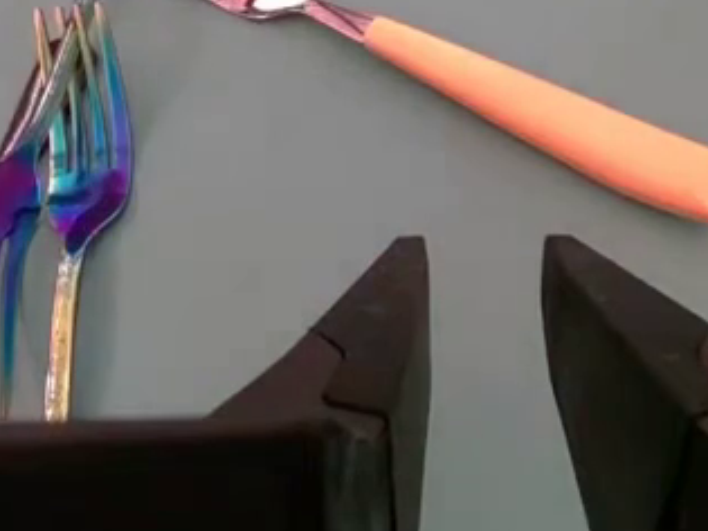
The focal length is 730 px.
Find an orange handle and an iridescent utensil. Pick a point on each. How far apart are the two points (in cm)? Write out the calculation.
Orange handle: at (650, 163), depth ≈ 18.7 cm
Iridescent utensil: at (91, 158), depth ≈ 21.1 cm
Gap in the image plane ≈ 15.5 cm
Depth gap = 21.1 − 18.7 = 2.4 cm
Total distance = √(gap in the image plane² + depth gap²) = √(15.5² + 2.4²) = 15.7 cm
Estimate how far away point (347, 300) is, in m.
0.082
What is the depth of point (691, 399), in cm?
6.1
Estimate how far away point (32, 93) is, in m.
0.226
